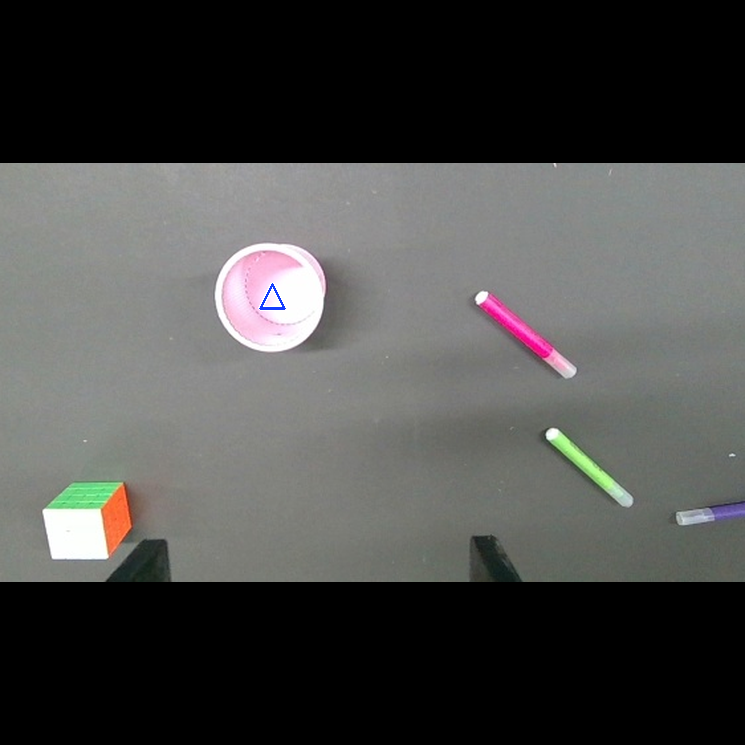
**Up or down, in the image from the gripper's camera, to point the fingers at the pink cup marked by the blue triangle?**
up

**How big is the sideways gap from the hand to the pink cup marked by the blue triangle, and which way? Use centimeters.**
left by 7.2

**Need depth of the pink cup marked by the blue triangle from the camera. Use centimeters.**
51.3

